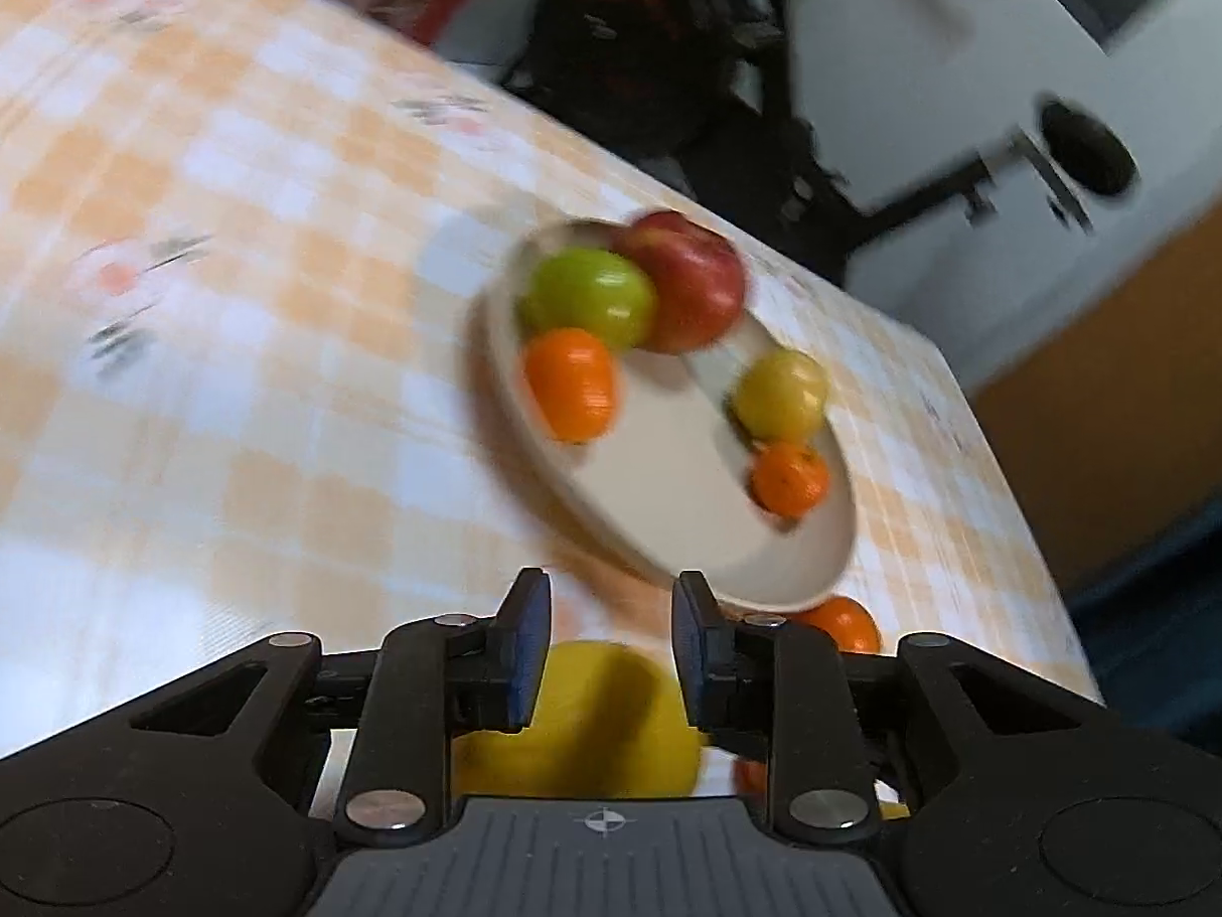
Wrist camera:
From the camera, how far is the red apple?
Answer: Somewhere near 12.2 inches.
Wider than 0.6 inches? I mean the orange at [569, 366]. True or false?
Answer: True
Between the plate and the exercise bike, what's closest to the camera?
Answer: Should be the plate.
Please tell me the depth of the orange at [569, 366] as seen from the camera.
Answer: Close to 10.0 inches.
